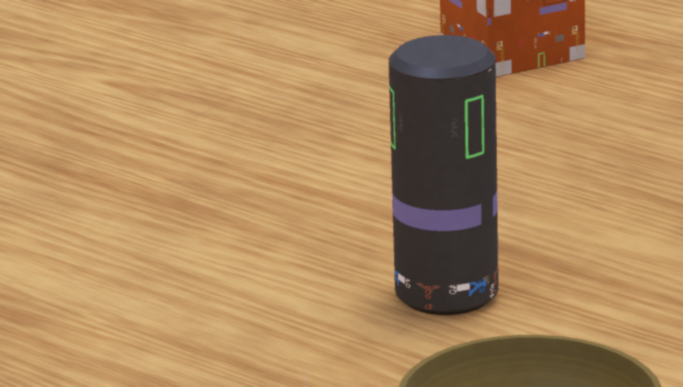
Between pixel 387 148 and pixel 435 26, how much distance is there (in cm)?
19.9

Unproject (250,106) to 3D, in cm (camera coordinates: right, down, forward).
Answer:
(-5.4, -5.1, 175.1)

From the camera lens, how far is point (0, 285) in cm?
153.6

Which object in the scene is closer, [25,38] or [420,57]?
[420,57]

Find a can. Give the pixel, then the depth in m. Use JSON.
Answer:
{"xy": [444, 173], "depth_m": 1.451}

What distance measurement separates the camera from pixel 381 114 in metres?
1.734

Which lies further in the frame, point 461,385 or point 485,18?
point 485,18

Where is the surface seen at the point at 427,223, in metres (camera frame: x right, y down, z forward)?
(0.043, 0.015, 1.464)

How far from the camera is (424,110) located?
56.66 inches

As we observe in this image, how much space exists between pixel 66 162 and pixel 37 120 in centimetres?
6.8

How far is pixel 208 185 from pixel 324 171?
0.220 feet

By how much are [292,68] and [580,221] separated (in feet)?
0.940

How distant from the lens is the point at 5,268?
155.6 cm

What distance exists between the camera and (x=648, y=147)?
167.5cm

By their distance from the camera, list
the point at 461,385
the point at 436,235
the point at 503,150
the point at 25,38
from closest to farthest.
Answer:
the point at 461,385
the point at 436,235
the point at 503,150
the point at 25,38

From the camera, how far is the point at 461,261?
4.827 feet

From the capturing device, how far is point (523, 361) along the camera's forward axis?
1376 millimetres

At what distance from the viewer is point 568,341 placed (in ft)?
4.497
